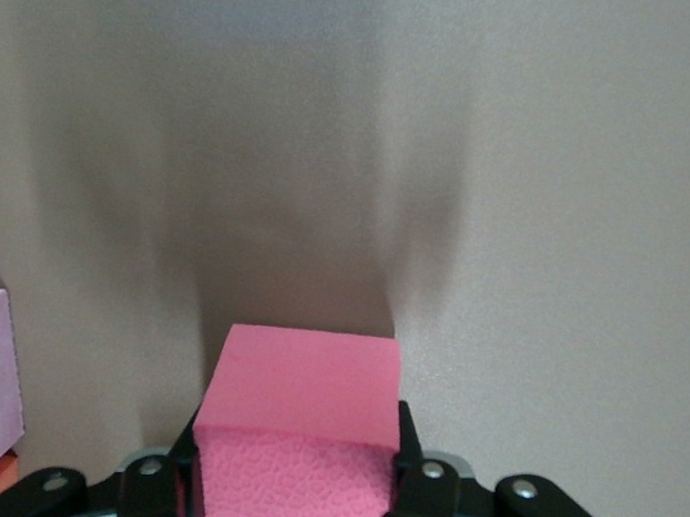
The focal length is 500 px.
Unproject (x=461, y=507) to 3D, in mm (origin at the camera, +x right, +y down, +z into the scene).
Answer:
(26, 55, 110)

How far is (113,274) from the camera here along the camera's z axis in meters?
0.17

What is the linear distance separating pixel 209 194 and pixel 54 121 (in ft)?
0.18

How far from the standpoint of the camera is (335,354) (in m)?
0.17

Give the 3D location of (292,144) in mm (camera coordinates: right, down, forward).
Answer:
(-17, -37, 163)

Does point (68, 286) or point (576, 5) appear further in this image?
point (68, 286)

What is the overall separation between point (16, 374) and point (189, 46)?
13.6cm

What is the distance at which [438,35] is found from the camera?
15.5 centimetres

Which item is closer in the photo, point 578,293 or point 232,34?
point 232,34

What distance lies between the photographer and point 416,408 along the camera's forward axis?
0.19 meters

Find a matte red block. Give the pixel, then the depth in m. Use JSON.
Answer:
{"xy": [296, 435], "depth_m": 0.130}

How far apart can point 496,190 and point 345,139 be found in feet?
0.17

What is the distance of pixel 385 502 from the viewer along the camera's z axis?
13.6 centimetres

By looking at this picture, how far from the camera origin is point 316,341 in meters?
0.17

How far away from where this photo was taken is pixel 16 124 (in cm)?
16.1

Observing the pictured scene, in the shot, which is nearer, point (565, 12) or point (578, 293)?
point (565, 12)

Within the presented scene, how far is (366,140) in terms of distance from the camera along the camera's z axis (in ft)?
0.54

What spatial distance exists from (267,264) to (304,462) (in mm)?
68
